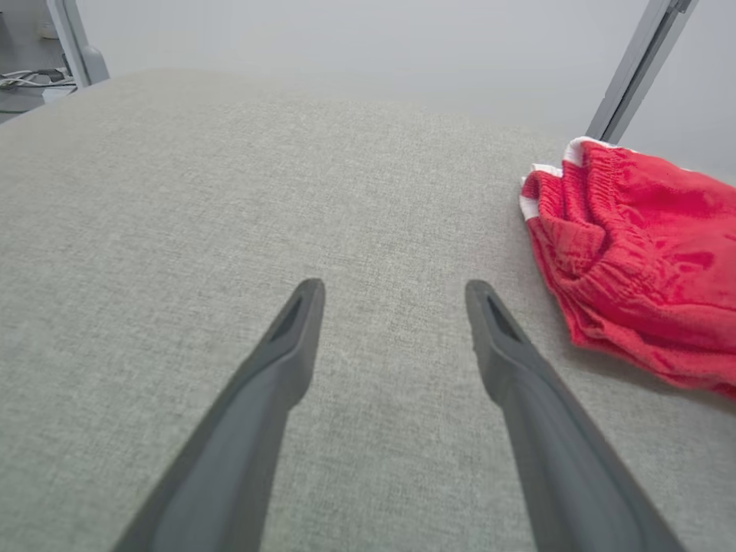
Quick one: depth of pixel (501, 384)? It's roughly 7.9 cm from the lens.
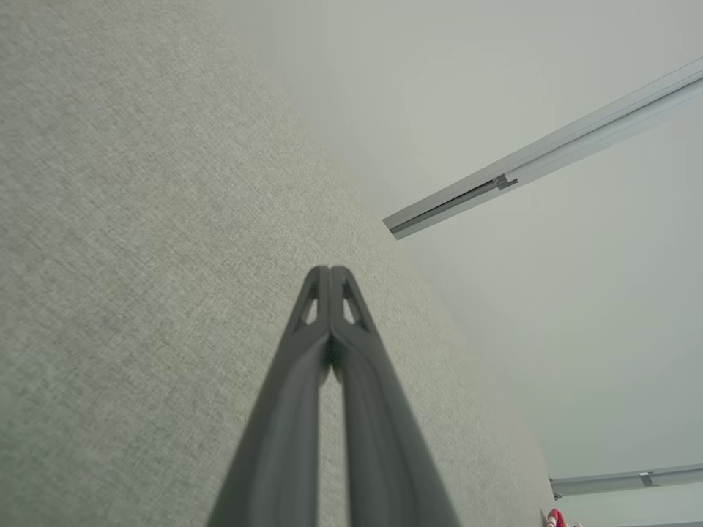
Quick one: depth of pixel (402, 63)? It's roughly 57.1 cm from the lens.
